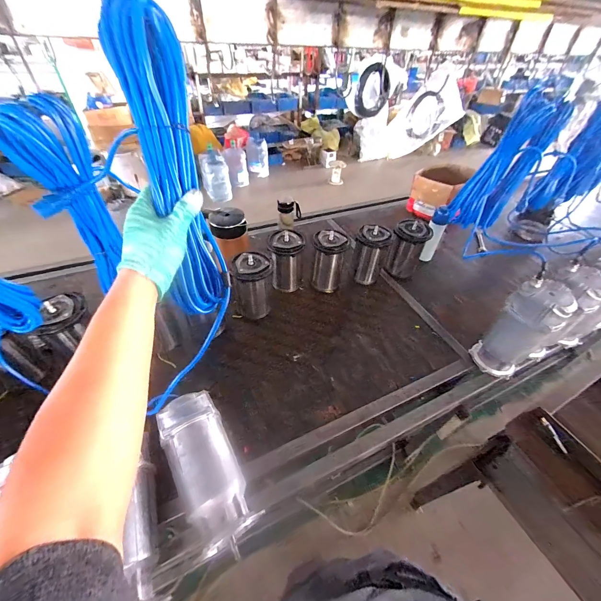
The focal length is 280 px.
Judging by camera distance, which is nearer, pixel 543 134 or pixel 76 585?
pixel 76 585

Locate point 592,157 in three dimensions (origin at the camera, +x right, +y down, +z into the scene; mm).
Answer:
(955, -468, 930)

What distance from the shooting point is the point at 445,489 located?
108.7cm

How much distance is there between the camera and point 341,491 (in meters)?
1.345

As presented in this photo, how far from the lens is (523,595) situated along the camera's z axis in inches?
43.89

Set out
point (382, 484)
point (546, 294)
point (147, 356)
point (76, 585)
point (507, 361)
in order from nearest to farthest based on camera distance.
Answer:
point (76, 585), point (147, 356), point (546, 294), point (507, 361), point (382, 484)

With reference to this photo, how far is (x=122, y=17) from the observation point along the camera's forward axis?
0.300 metres

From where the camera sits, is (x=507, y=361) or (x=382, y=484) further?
(x=382, y=484)

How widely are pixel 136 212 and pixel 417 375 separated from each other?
0.875 meters

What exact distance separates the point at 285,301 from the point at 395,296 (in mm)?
437

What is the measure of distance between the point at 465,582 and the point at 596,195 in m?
1.869

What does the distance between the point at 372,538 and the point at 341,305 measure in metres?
1.092

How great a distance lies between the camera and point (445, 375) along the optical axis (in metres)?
0.915

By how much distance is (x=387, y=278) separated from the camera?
47.03 inches

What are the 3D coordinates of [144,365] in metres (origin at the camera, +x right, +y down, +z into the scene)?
(-0.178, 0.074, 0.325)

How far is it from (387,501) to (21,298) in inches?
62.77

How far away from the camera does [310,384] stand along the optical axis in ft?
2.992

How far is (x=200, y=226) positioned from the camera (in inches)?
15.76

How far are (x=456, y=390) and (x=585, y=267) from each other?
0.520m

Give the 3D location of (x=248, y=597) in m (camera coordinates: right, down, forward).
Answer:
(-0.200, 1.144, 1.094)

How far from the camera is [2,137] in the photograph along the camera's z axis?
0.354 metres

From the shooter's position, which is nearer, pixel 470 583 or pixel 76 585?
pixel 76 585

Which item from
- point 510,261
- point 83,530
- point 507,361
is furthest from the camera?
point 510,261
